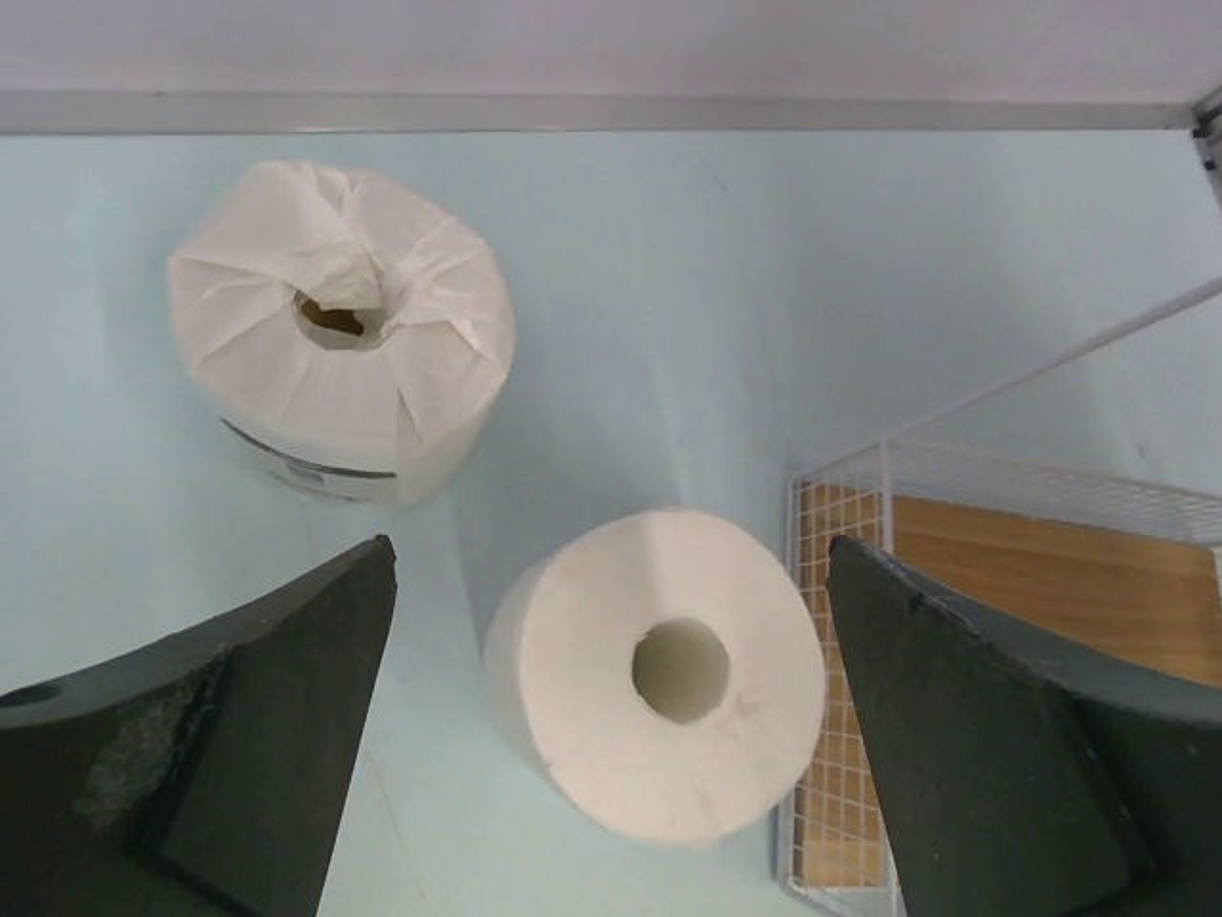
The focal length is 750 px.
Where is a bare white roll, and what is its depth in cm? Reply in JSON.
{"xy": [655, 660], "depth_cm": 26.7}
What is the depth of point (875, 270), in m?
0.449
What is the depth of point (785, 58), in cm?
43.7
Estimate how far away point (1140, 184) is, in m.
0.547
